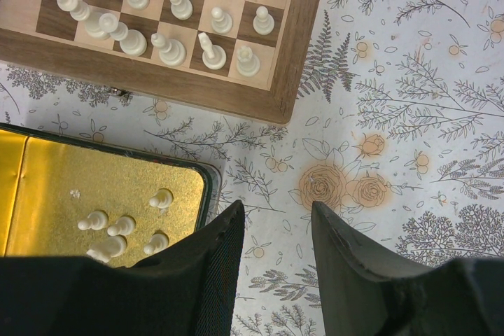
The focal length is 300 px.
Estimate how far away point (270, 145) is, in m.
0.26
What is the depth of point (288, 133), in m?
0.26
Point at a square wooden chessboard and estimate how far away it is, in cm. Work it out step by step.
Position in the image: (33, 36)
Edge pixels: (6, 62), (303, 62)
Apparent size = 303 - 6 = 297 px
True size ≈ 23.2 cm
Depth = focal length × true size / apparent size = 300 × 23.2 / 297 = 23.4 cm
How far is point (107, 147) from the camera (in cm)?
21.1
